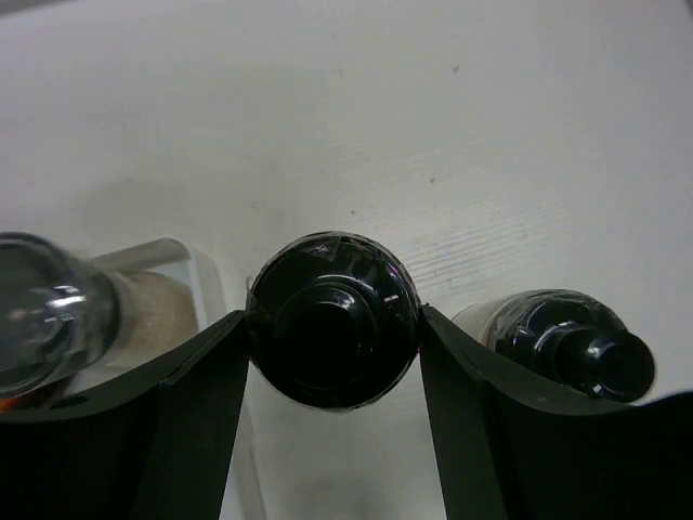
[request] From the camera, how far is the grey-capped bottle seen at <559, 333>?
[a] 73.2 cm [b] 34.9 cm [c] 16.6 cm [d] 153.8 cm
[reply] [c] 16.6 cm
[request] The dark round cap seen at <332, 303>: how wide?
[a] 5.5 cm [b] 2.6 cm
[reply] [a] 5.5 cm
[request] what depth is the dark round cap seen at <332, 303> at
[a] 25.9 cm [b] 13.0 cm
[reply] [b] 13.0 cm
